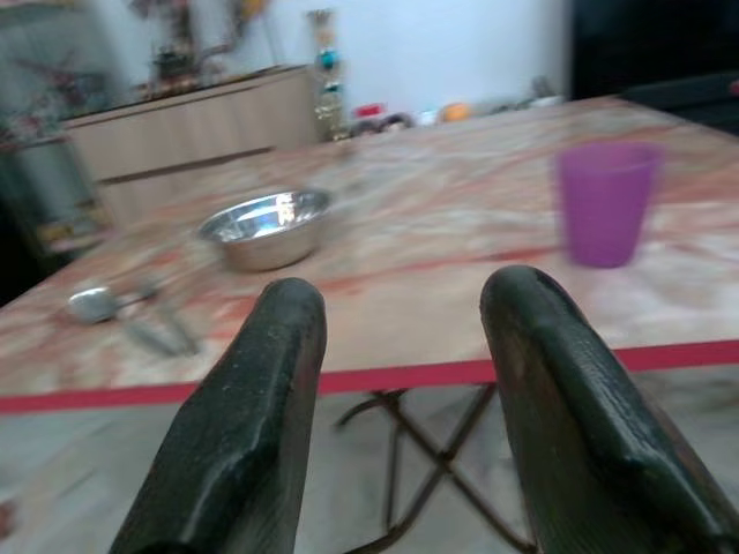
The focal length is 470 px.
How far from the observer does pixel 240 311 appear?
387 millimetres

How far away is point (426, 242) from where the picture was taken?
44.3 centimetres

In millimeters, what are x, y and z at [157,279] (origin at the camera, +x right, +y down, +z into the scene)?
(-224, 3, 482)

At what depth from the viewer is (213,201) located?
2.437 feet

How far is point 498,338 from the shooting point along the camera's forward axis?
0.091 metres

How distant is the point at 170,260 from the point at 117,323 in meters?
0.134

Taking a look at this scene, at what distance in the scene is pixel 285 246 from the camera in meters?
0.454

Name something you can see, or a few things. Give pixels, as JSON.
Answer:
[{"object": "cup", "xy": [606, 204]}, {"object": "bowl", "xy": [267, 226]}]

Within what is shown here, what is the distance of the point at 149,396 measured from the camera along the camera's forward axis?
1.095 ft

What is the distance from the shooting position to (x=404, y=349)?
299mm

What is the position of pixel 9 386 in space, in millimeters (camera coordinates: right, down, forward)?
(-276, 82, 352)

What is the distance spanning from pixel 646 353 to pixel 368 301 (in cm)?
18.7

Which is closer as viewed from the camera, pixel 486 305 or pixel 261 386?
pixel 261 386

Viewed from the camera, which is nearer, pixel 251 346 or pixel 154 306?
pixel 251 346

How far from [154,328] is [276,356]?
364 millimetres

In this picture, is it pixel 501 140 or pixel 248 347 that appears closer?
pixel 248 347

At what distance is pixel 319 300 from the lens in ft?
0.313
